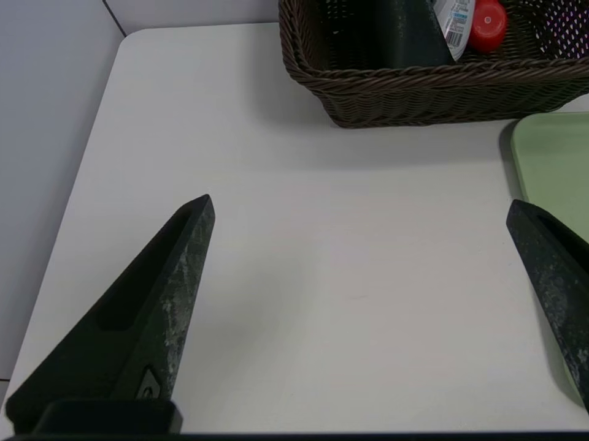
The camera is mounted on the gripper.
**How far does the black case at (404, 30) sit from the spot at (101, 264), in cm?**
33.0 cm.

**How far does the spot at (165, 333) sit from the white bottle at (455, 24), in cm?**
39.0 cm.

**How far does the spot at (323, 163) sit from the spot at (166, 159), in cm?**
15.9 cm.

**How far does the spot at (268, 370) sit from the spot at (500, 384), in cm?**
17.3 cm.

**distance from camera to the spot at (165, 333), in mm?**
86 mm.

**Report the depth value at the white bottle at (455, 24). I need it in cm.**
36.1 cm.

